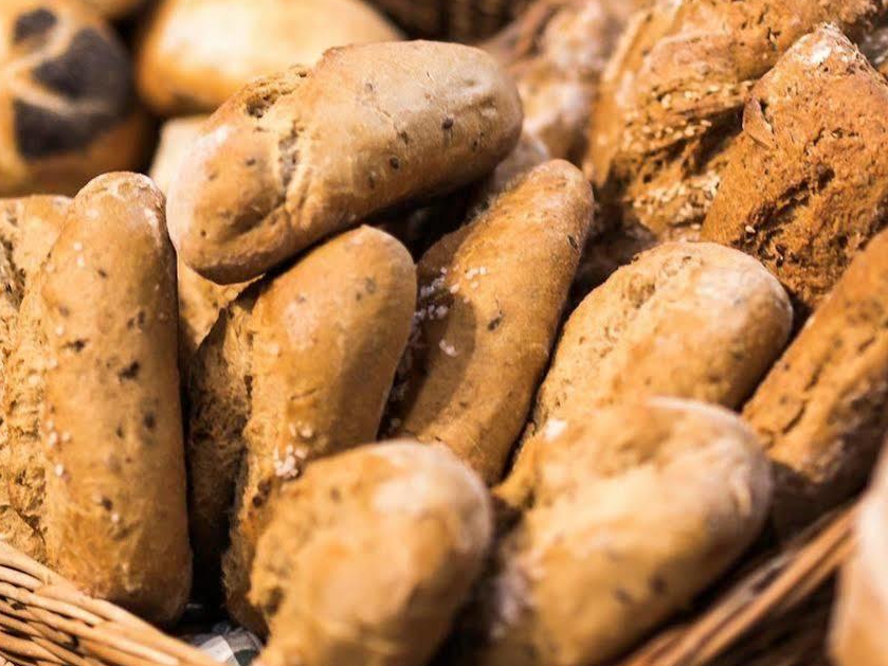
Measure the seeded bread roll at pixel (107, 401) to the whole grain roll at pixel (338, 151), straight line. 0.106 m
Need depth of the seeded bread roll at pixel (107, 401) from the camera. 0.753 m
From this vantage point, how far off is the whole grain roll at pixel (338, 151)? 0.765 m
